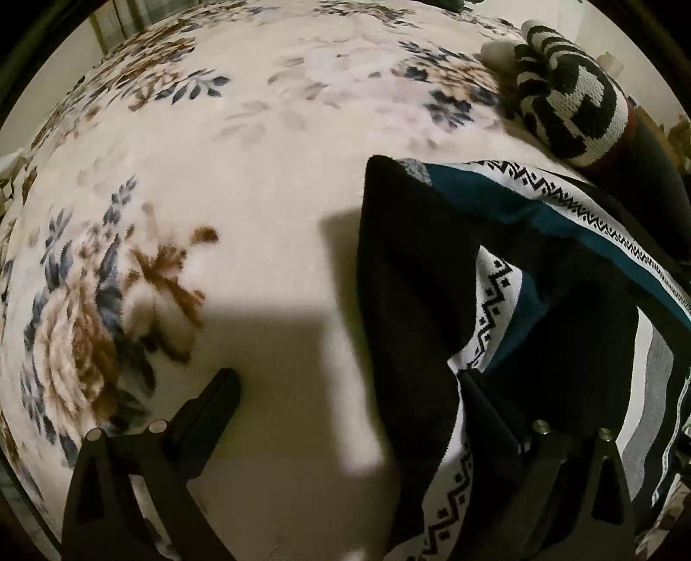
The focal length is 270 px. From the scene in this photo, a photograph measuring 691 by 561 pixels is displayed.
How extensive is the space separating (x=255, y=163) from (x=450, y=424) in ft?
0.458

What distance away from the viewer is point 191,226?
10.3 centimetres

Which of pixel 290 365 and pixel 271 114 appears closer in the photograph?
pixel 290 365

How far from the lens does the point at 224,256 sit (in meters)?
0.099

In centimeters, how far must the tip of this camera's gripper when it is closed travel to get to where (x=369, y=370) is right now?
4.2

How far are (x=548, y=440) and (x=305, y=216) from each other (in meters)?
0.122

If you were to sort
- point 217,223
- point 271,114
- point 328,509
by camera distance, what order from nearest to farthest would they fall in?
point 328,509 < point 217,223 < point 271,114

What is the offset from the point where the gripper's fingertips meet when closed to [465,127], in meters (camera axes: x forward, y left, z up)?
(0.001, -0.075, 0.139)

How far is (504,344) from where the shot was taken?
9.1cm

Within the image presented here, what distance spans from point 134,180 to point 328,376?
16.2 centimetres

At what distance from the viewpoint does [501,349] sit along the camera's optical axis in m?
0.091

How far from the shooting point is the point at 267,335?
0.091m

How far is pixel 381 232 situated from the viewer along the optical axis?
82 millimetres

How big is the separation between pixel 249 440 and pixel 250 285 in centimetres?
5.9

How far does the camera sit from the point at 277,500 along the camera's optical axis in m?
0.072

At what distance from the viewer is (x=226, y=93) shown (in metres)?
0.137

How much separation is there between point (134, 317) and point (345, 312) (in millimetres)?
95

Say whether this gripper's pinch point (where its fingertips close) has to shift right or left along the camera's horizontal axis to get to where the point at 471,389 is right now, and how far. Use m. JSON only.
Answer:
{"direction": "right", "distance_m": 0.046}

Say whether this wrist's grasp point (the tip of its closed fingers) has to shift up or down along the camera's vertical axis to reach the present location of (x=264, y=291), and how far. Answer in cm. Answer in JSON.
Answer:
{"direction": "up", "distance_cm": 3.4}

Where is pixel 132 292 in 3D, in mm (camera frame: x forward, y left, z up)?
(92, 100, -1)

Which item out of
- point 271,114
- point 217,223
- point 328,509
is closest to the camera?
point 328,509

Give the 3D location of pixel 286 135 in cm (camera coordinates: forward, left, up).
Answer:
(12.1, 3.3, 8.4)

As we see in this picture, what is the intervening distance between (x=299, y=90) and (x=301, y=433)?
193mm

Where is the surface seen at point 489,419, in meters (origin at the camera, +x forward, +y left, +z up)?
(0.072, -0.048, -0.043)

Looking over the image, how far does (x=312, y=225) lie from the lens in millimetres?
105

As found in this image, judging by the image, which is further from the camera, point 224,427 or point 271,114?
point 271,114
